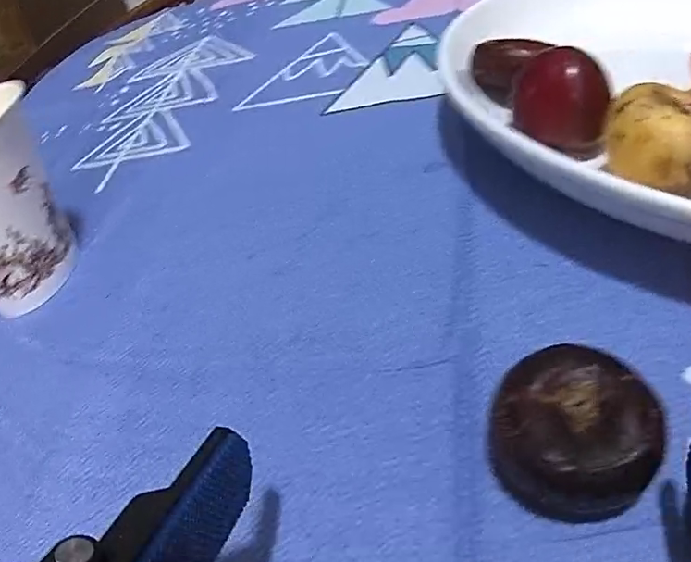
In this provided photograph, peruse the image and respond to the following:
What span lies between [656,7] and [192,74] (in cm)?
30.3

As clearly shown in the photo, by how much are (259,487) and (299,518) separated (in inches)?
0.60

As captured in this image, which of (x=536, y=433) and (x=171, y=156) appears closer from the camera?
(x=536, y=433)

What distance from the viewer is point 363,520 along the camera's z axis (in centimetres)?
13.3

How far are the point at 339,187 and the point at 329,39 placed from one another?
0.560 feet

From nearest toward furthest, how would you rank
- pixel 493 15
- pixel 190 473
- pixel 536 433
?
1. pixel 190 473
2. pixel 536 433
3. pixel 493 15

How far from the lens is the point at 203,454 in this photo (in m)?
0.104

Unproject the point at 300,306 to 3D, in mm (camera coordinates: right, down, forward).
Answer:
(-15, 9, 190)

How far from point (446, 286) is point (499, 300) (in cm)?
1.8

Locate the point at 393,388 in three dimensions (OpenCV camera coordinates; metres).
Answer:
(0.013, 0.030, 0.159)

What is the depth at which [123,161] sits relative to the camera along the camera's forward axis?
304 millimetres

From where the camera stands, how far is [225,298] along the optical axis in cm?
20.2

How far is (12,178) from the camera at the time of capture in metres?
0.198

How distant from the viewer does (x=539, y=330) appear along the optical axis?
16.0 centimetres

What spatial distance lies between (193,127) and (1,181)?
0.135m

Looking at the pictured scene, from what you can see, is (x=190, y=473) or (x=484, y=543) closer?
(x=190, y=473)

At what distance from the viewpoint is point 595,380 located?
0.122 m

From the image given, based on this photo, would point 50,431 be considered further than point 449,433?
Yes

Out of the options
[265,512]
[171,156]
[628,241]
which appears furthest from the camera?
[171,156]

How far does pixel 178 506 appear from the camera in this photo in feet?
0.290

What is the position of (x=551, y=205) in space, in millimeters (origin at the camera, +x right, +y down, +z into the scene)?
(74, -28, 196)

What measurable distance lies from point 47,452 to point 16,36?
1.056 metres

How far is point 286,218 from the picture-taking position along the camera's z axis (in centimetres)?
22.6
